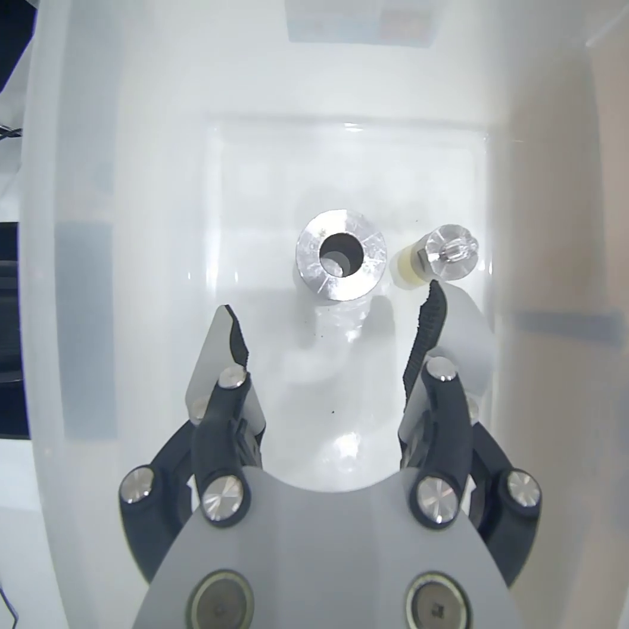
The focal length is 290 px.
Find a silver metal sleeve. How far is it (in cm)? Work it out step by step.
Position in the image: (352, 280)
Edge pixels: (308, 223), (373, 287)
Size in pixels = sqrt((373 - 308)^2 + (287 - 223)^2) = 91 px
Real size: about 3.8 cm
Depth = focal length * real size / size in pixels = 290 * 3.8 / 91 = 12.1 cm
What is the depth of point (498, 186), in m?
0.17
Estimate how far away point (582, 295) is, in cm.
11.4
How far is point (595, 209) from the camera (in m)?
0.11
